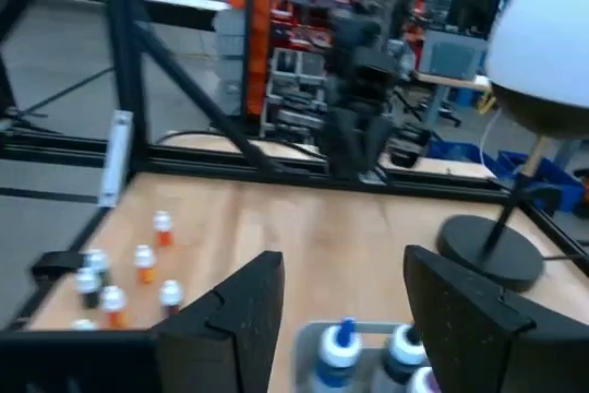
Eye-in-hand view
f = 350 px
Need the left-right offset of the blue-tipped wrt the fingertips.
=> Roughly 1.5cm right for the blue-tipped.
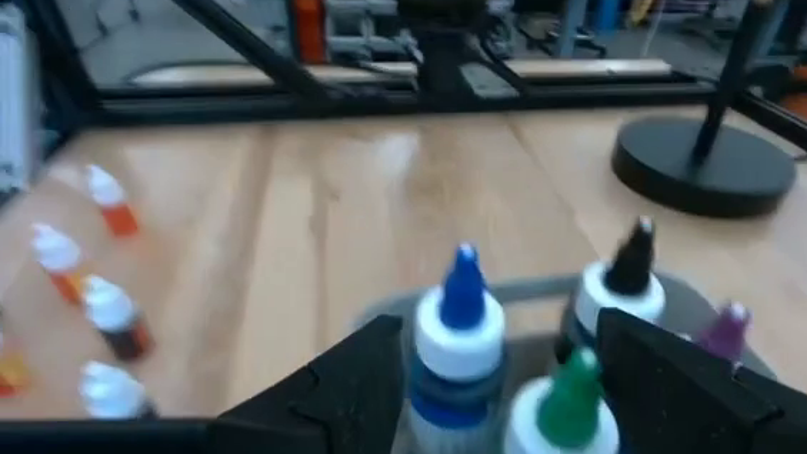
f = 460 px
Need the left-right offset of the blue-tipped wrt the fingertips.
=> Roughly 1.0cm left for the blue-tipped.
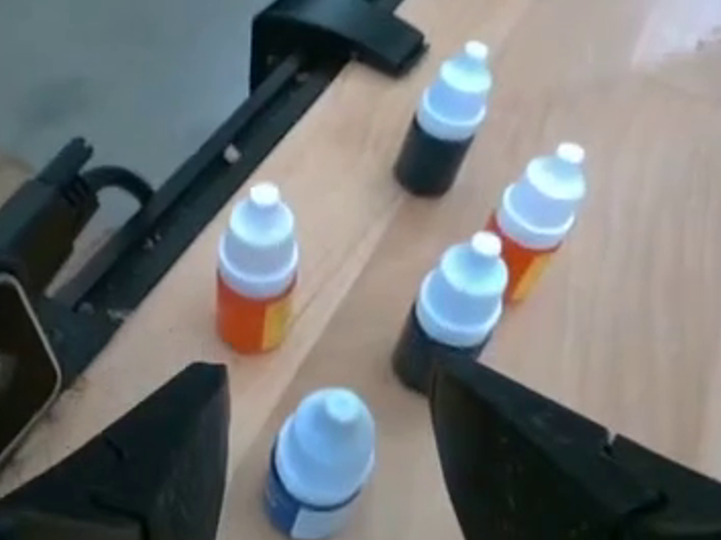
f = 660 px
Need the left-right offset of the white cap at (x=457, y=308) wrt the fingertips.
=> Roughly 2.9cm right for the white cap at (x=457, y=308).
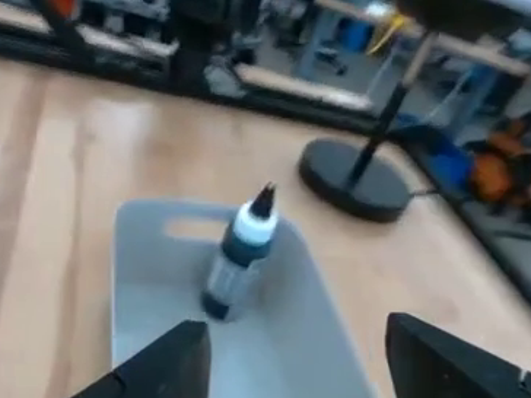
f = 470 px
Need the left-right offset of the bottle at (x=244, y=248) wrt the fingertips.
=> Roughly 1.8cm left for the bottle at (x=244, y=248).
